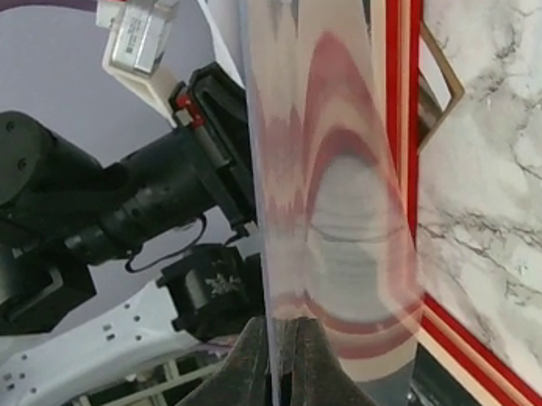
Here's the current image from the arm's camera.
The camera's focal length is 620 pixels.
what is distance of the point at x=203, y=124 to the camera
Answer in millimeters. About 382 mm.
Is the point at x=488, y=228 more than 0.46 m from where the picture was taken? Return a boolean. false
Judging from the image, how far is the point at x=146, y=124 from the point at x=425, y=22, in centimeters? Roughly 52.2 cm in a straight line.
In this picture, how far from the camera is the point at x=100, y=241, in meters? It's roughly 0.407 m from the lens.
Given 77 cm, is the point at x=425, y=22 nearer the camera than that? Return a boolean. true
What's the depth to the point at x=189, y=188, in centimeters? Close to 39.4 cm.
